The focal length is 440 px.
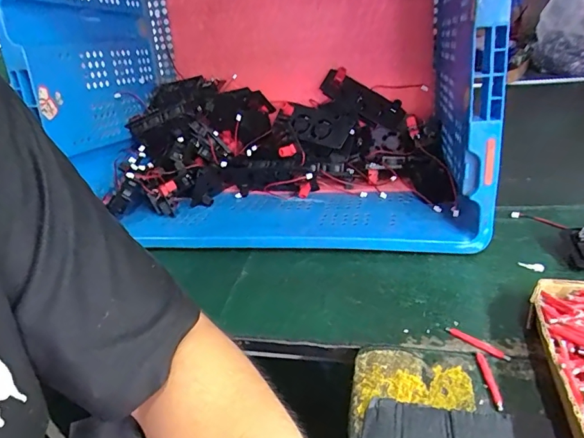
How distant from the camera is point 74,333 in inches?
9.53

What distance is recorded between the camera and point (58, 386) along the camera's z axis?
25.6cm

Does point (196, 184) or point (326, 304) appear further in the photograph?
point (196, 184)

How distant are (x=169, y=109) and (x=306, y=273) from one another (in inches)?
15.17

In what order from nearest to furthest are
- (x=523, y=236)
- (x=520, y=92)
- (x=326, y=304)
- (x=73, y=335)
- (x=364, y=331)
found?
(x=73, y=335) < (x=364, y=331) < (x=326, y=304) < (x=523, y=236) < (x=520, y=92)

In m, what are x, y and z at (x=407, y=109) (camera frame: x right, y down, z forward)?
(0.191, -0.181, 0.729)

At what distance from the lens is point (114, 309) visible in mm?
257

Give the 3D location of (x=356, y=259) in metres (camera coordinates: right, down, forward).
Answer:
(0.080, 0.049, 0.543)

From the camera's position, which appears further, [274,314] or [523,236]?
[523,236]

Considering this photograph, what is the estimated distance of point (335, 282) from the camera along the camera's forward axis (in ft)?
1.647

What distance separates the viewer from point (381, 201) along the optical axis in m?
0.641

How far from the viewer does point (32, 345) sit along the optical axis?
0.769 ft

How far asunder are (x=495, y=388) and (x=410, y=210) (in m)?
0.293

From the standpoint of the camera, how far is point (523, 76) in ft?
3.838

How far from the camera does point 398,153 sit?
28.32 inches

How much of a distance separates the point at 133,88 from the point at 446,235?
0.568 metres

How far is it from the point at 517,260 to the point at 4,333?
48.5 cm

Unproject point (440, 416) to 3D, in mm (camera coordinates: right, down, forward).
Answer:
(113, 150, 334)

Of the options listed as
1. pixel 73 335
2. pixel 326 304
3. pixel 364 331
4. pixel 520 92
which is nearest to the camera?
pixel 73 335

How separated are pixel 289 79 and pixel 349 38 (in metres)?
0.124

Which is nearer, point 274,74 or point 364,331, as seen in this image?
point 364,331

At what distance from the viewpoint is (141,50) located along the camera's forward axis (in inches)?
31.28

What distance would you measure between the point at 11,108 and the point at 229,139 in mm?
587
